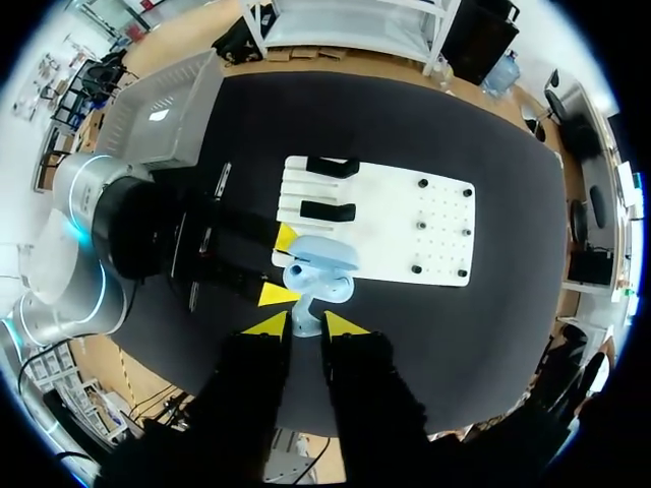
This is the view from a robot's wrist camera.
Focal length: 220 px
How far would I have to move to get from the point at (233, 300) to the point at (245, 66) in a straight line?
(A) 160.5 cm (B) 284.9 cm
A
Less than 20 cm between the lens and the point at (477, 357)?
(A) No (B) Yes
A
please estimate depth for the point at (398, 102)
(A) 17.6 cm (B) 10.8 cm (C) 28.7 cm (D) 6.6 cm
C
Measure the point at (422, 277) to the point at (416, 241), straight line.
(A) 2.3 cm (B) 5.1 cm
B
Tell me which of the point at (245, 66) and the point at (422, 277) is more distant from the lens.
(A) the point at (422, 277) (B) the point at (245, 66)
B
distance from camera to the point at (296, 143)?
(A) 55.1 cm (B) 101.0 cm (C) 30.0 cm
C
At what distance from the camera does the point at (233, 300) appear?
(A) 30.1 cm (B) 52.7 cm
A
